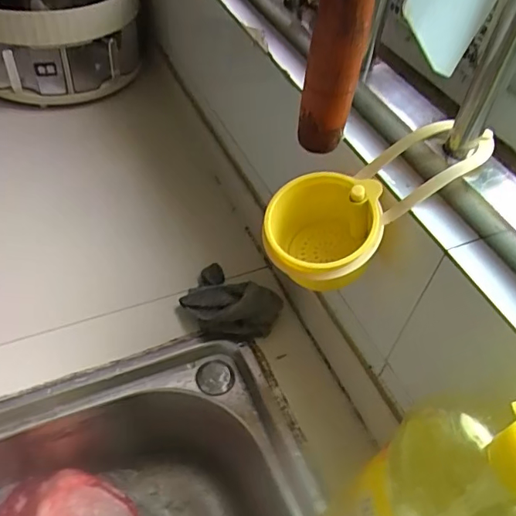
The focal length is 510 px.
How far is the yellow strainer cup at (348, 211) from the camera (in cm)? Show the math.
Edge pixels: (282, 272), (452, 121)
Actual size ≈ 17.5 cm
Size in pixels = √((452 - 282)² + (272 - 121)²) = 227 px
Distance from the camera = focal length · actual size / size in pixels = 510 · 17.5 / 227 = 39.3 cm
